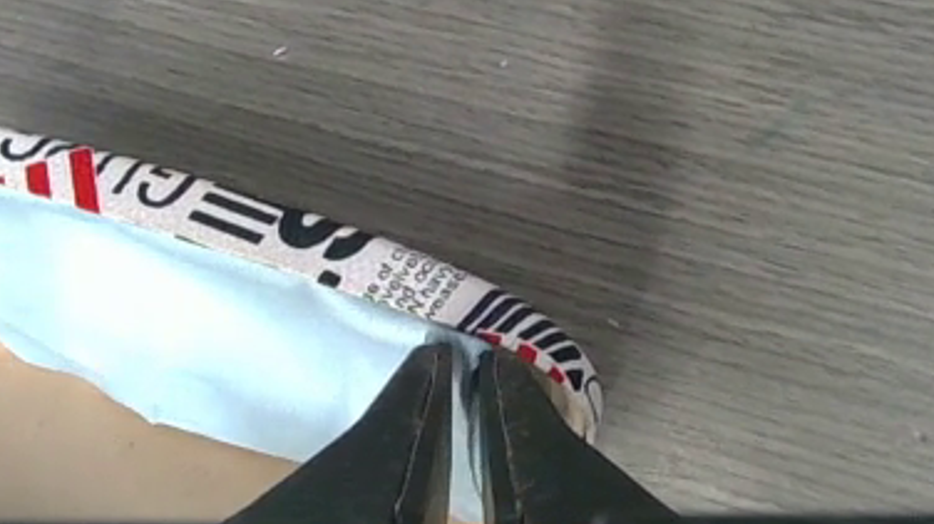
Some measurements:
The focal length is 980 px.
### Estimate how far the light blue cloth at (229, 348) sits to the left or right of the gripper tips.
Left: 4.8 centimeters

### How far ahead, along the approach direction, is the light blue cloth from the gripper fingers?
Approximately 2.9 centimeters

